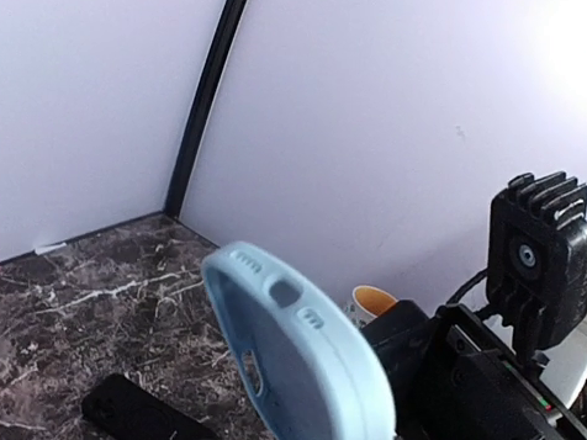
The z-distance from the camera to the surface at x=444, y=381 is 16.6 cm.
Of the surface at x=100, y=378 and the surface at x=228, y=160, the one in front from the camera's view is the surface at x=100, y=378.
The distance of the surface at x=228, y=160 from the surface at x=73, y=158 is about 34.5 cm.
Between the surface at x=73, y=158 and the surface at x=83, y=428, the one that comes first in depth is the surface at x=83, y=428.
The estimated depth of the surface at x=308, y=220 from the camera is 83.9 cm.
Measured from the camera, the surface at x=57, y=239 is 67.6 cm away.
